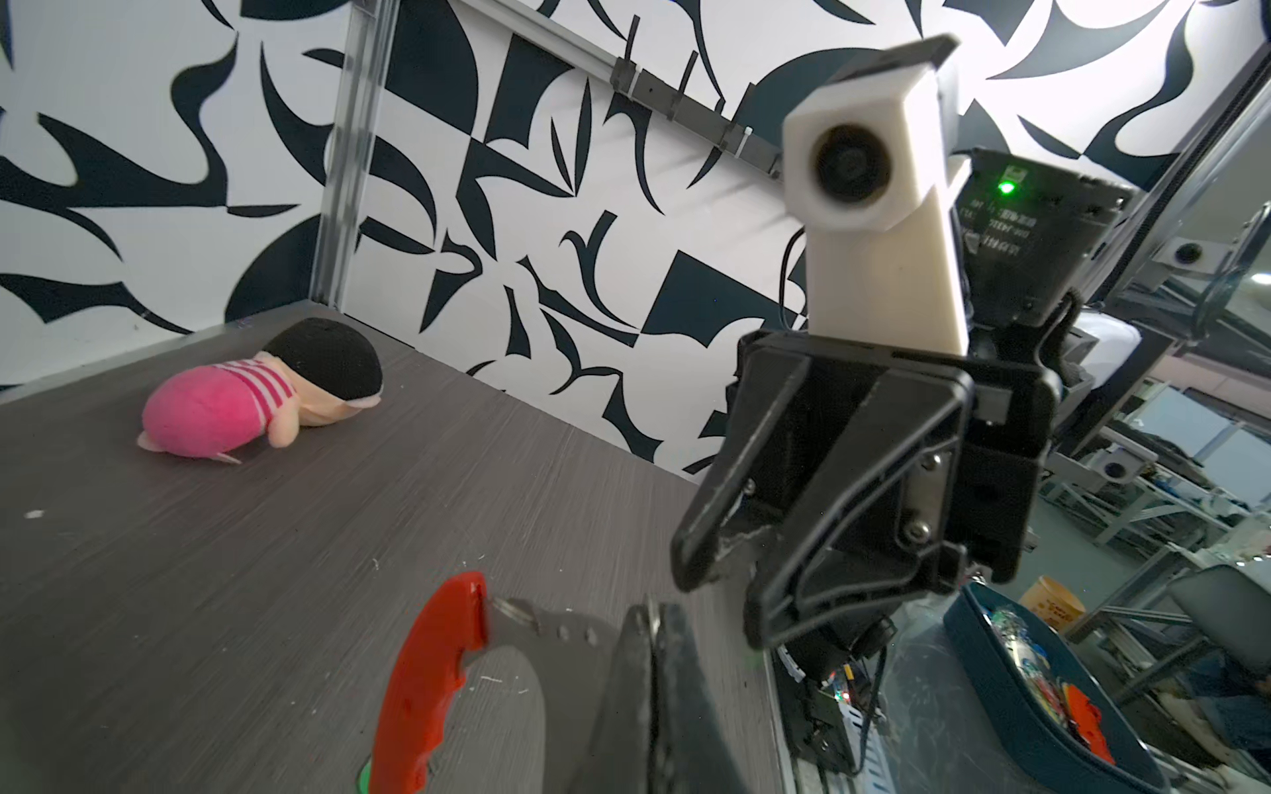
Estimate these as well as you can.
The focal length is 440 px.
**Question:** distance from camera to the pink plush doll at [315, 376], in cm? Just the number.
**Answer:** 43.7

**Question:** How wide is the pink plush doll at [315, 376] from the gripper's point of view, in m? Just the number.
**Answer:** 0.082

